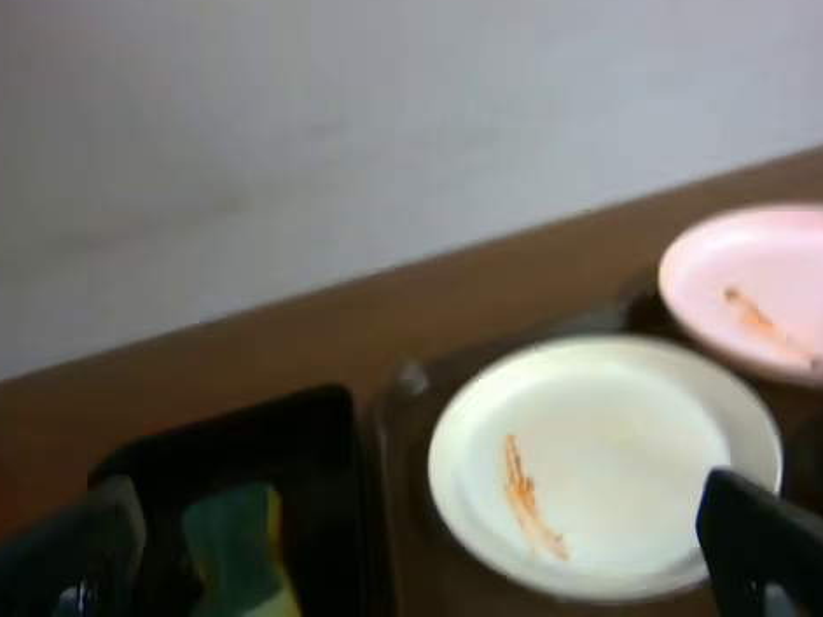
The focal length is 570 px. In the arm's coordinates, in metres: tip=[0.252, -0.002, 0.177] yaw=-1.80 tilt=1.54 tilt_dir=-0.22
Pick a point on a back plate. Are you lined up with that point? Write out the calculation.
Back plate: at (809, 298)
Going straight down, the gripper lands: below the picture
Error right in the picture ≈ 0.236 m
Error up in the picture ≈ 0.284 m
Picture right, in the arm's axes = (cos(yaw), sin(yaw)) = (cos(-1.80), sin(-1.80)) = (-0.227, -0.974)
Picture up, in the arm's axes = (-sin(yaw), cos(yaw)) = (0.974, -0.227)
Move = error right × picture right + error up × picture up = 0.236 × (-0.227, -0.974) + 0.284 × (0.974, -0.227) = (0.223, -0.294) m
Target = tip + move = (0.252, -0.002) + (0.223, -0.294) = (0.475, -0.296) m
Length of the move = √(0.223² + (-0.294)²) = 0.369 m
Lined up (within 0.02 m)? 0.369 ≥ 0.02, so no
